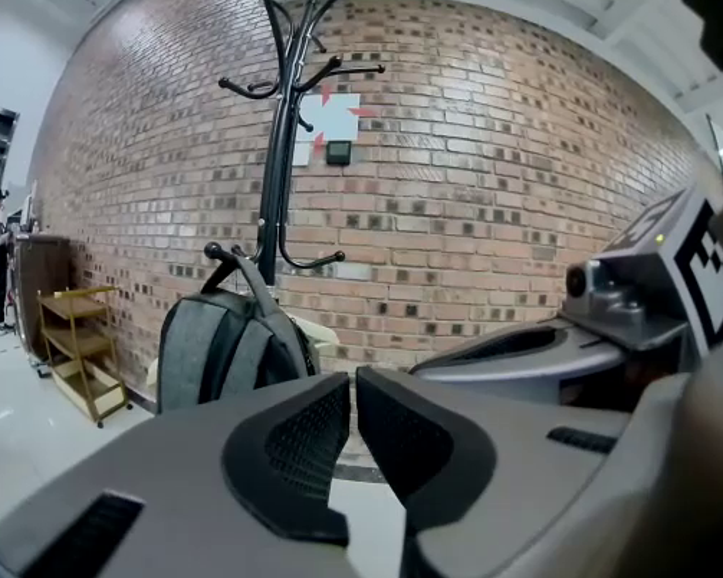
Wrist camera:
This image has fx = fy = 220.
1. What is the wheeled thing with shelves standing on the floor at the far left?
A small rolling cart
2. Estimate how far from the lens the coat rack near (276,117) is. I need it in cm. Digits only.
29.9
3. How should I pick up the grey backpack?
Grasp it by the loop handle at the top and lift it gently clear of the hook.
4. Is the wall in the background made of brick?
Yes, it's brick
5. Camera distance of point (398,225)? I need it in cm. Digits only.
68.6
